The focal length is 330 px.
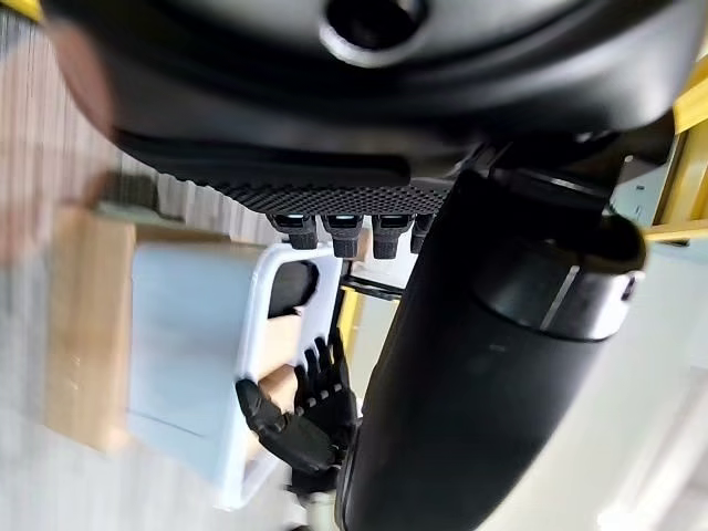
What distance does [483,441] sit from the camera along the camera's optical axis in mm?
76

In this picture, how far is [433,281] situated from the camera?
6.8cm

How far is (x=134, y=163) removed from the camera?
0.829 meters

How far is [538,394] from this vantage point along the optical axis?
68mm

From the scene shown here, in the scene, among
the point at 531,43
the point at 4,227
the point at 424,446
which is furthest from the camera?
the point at 4,227

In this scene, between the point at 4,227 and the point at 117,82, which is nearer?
the point at 117,82

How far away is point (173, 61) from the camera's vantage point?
49 millimetres

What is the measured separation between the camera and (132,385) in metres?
0.742

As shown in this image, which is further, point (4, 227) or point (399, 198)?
point (4, 227)

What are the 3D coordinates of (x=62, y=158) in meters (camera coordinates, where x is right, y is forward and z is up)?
(-0.630, 0.682, 0.252)

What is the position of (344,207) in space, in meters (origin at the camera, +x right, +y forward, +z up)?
(-0.006, 0.083, 0.018)

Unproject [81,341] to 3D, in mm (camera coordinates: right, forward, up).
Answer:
(-611, 710, -128)

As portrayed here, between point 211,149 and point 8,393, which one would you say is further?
point 8,393

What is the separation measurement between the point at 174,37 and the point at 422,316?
6.2cm

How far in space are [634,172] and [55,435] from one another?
1163 mm

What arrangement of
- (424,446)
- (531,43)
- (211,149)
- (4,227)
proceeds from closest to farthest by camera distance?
(531,43)
(211,149)
(424,446)
(4,227)

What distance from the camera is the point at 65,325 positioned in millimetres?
717

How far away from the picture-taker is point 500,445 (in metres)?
0.076

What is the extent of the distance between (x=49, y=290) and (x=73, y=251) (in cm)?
11.2

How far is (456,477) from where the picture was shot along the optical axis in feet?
0.275

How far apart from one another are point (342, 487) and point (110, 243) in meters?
0.773

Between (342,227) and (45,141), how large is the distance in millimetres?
845
